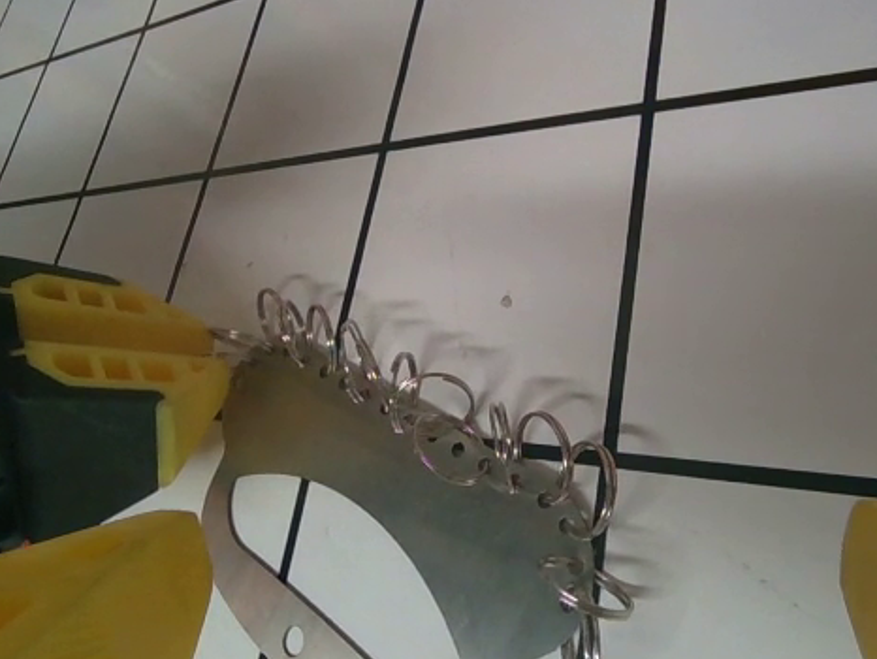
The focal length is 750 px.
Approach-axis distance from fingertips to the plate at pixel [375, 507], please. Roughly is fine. 9 centimeters
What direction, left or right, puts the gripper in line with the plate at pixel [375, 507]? left
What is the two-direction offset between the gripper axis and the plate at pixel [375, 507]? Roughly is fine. 4 centimeters left and 8 centimeters down
